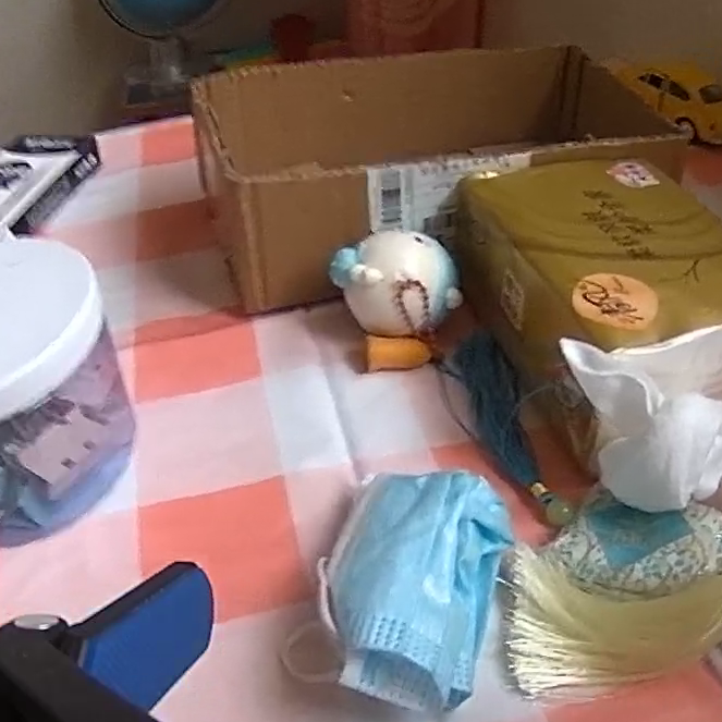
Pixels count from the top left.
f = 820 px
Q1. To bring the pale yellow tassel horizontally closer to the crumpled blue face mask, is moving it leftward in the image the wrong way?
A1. no

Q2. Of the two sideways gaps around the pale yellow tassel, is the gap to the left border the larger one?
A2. yes

